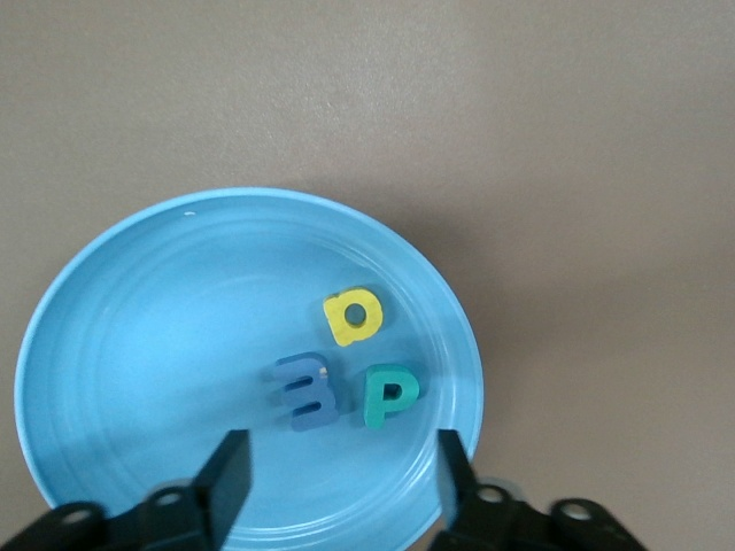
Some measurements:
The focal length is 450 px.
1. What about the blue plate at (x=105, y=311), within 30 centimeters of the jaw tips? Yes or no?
Yes
